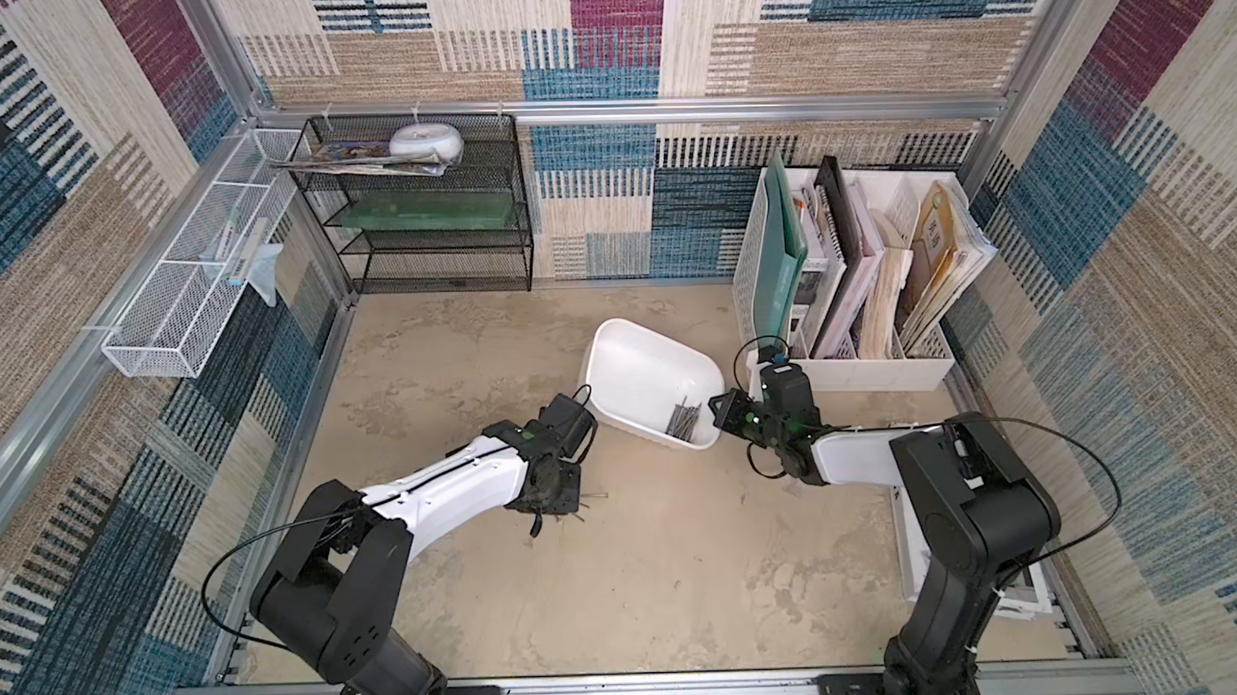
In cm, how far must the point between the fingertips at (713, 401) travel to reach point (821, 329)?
20.8
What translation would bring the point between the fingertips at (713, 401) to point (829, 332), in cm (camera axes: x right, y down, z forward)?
17.5, -11.6, -4.9
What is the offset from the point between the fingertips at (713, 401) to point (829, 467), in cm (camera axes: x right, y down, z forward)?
8.7, 4.9, -29.0
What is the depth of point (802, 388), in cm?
78.3
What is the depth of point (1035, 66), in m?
0.90
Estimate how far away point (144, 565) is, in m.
0.73
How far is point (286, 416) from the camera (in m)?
1.05
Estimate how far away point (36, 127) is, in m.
0.60
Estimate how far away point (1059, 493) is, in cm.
89.6
